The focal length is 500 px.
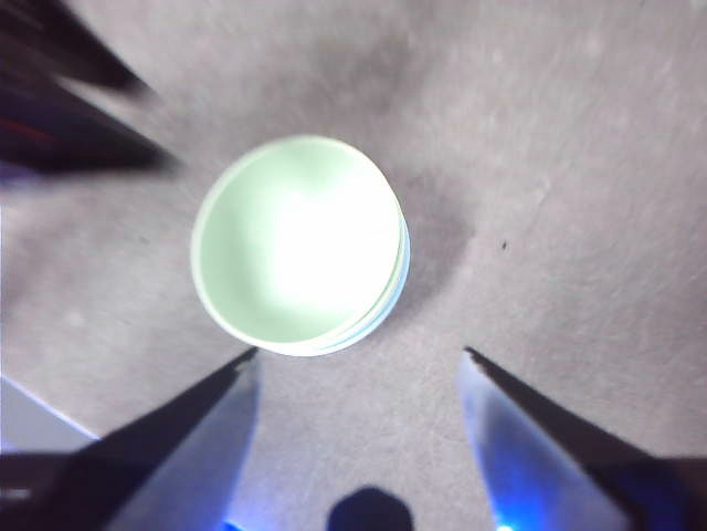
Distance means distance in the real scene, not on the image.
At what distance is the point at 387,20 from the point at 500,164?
0.182 meters

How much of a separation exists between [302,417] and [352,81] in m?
0.287

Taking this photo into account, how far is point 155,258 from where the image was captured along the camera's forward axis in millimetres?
427

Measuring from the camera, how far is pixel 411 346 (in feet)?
1.169

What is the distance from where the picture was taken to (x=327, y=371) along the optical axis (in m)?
0.364

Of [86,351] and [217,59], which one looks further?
[217,59]

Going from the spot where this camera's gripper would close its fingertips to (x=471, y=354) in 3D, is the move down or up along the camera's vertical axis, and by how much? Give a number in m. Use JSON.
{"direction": "down", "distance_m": 0.036}

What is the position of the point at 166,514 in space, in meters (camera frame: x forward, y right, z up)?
(0.091, -0.035, -0.045)

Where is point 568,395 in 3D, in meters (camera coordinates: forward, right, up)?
(0.323, 0.133, -0.085)

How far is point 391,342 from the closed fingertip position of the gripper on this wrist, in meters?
0.230

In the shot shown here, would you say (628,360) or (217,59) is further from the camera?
(217,59)

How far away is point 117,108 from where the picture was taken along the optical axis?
492 millimetres

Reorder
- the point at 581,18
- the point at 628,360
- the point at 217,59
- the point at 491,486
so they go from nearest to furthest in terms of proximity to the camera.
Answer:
1. the point at 491,486
2. the point at 628,360
3. the point at 581,18
4. the point at 217,59

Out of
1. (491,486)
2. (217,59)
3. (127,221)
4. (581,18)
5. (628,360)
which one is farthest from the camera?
(217,59)

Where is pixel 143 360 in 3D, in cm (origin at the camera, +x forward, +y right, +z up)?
(39.9, -17.5, -7.7)

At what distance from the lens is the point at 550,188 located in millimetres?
368

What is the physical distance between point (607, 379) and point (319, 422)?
194 millimetres

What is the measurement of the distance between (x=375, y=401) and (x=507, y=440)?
24.5cm

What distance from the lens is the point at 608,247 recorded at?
34.6cm

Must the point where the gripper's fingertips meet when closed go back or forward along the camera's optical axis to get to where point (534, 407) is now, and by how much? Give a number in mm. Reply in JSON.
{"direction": "back", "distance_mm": 32}

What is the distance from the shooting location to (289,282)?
0.372 m

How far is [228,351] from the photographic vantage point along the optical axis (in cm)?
38.6

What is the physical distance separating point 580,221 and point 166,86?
39.6 centimetres

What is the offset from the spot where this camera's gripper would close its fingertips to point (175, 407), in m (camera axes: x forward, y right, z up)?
(-0.039, -0.035, -0.001)

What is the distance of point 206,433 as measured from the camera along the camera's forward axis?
105mm

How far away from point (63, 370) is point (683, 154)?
0.504 meters

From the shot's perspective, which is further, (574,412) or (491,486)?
(491,486)
